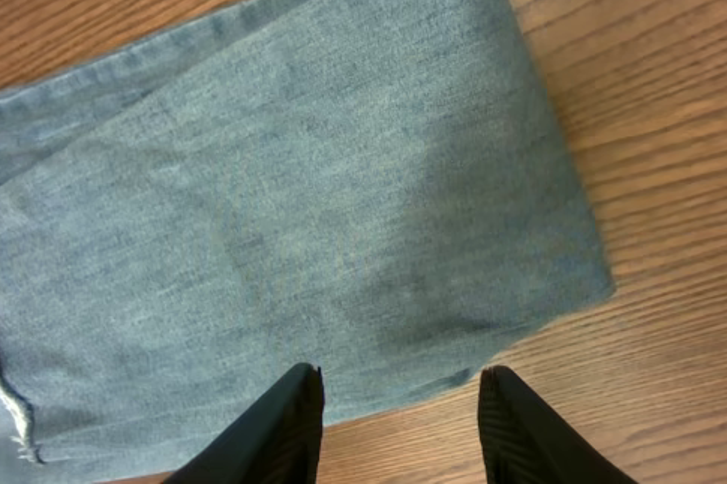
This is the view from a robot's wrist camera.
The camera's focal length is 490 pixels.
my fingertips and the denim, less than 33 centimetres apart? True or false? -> True.
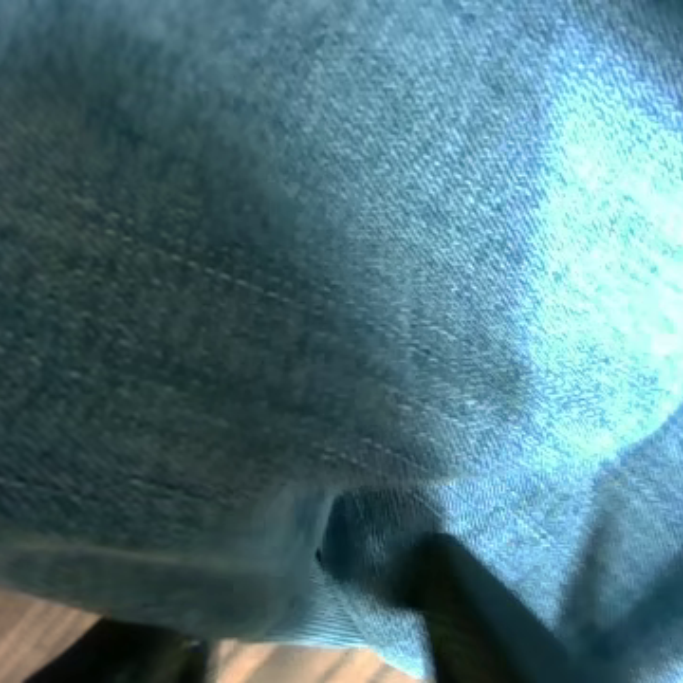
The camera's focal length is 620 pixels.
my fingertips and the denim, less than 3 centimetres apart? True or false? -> False.
